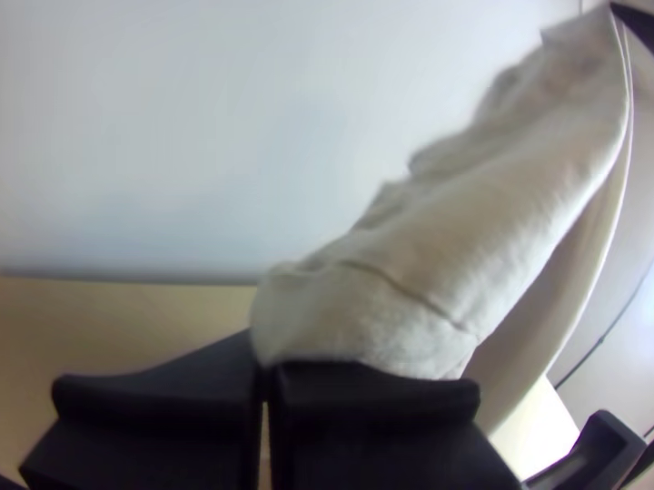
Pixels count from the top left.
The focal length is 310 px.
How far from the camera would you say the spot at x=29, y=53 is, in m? About 0.256 meters from the camera.
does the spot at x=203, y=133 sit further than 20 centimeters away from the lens Yes.
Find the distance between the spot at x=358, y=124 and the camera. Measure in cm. Depth: 58.2 centimeters.
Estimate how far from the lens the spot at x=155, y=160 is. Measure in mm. 467 millimeters from the camera.
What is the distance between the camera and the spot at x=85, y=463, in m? Maybe 0.025 meters.
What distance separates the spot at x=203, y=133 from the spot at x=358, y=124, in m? The distance is about 0.292 meters.
